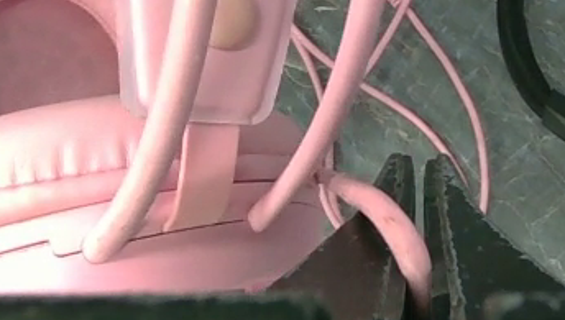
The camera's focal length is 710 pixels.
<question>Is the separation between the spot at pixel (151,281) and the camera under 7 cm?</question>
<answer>No</answer>
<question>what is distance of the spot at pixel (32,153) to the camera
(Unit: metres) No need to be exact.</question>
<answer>About 0.13 m</answer>
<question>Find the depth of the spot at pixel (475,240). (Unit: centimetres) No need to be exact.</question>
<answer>About 9 cm</answer>
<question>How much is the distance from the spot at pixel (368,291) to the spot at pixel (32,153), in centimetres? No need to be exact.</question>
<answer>About 8 cm</answer>
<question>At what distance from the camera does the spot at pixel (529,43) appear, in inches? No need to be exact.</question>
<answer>About 13 in</answer>
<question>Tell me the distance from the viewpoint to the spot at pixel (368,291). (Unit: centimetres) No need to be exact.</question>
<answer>About 8 cm</answer>
